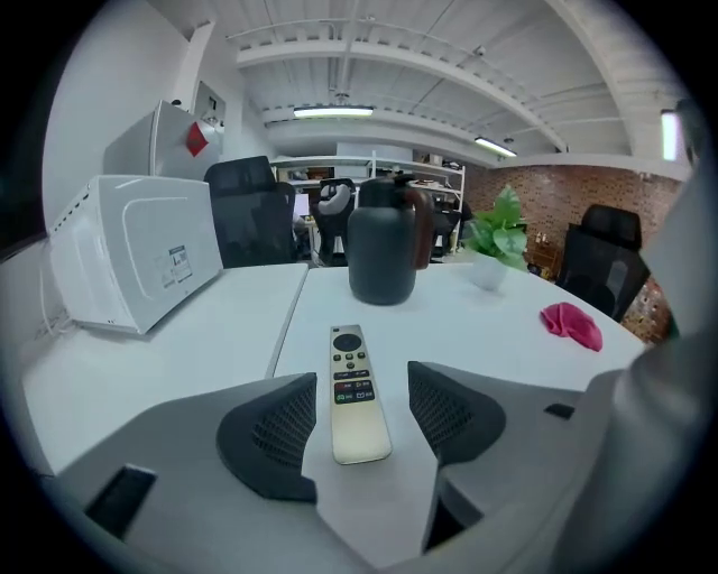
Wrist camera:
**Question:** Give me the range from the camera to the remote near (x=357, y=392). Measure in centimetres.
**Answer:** 13.6 cm

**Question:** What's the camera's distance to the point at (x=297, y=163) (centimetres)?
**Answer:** 253.8 cm

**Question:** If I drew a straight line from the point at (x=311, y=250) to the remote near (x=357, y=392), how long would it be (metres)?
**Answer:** 2.575 m

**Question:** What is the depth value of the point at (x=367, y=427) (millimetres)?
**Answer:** 107 mm

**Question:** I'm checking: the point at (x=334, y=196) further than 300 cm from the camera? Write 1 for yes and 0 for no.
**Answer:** 0

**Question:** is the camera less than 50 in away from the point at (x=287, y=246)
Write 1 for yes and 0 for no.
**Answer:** 1

